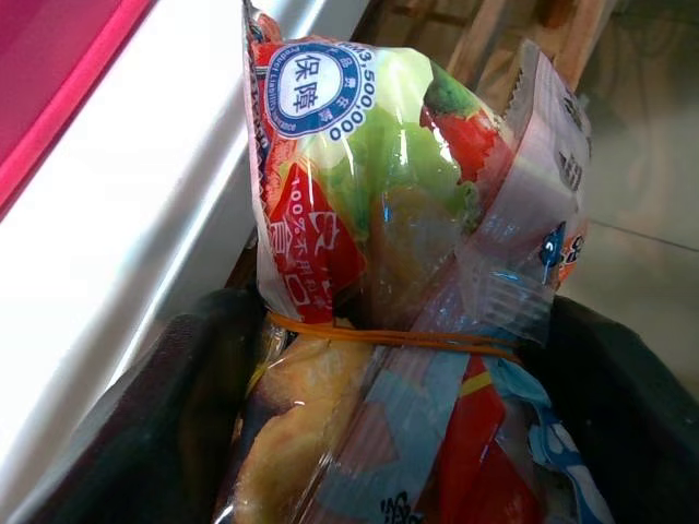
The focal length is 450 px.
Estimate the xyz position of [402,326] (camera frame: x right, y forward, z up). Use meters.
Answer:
(0.009, 0.080, -0.011)

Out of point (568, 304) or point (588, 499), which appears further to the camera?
point (568, 304)

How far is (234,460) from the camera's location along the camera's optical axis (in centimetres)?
7.8

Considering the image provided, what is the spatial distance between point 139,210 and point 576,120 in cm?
9.5

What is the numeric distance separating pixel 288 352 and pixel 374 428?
2.0cm

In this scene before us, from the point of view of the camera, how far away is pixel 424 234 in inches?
2.96

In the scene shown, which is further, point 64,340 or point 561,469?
point 64,340

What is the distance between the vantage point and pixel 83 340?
93 millimetres

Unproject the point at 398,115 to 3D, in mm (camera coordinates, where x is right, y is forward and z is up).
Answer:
(7, 73, 25)

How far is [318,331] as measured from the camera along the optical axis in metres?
0.081

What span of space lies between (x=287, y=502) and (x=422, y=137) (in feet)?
0.203

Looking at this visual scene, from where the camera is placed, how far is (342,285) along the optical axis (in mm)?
79

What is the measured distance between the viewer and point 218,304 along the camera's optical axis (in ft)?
0.273

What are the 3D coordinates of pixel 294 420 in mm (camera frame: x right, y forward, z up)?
(-10, 74, -26)

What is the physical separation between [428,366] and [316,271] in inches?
1.00

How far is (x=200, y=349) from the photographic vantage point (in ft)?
0.231

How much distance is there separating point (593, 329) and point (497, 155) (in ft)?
0.114

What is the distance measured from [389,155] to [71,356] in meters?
0.077

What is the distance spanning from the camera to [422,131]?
0.240ft

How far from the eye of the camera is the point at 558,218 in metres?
0.079
